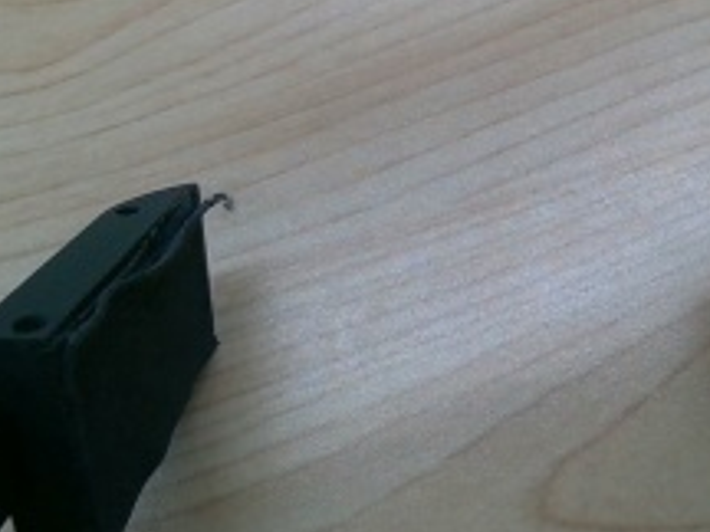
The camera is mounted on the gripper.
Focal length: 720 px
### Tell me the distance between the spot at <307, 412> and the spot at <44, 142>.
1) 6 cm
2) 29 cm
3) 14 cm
1)

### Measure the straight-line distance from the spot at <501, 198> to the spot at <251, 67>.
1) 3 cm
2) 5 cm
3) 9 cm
2)

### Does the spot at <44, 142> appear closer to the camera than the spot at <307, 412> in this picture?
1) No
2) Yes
1)

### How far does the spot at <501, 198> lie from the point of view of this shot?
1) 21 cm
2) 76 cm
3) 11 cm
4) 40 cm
3)

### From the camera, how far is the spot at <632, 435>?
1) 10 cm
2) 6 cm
1)

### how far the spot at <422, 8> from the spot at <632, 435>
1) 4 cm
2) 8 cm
2)

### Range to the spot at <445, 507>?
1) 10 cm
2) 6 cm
1)

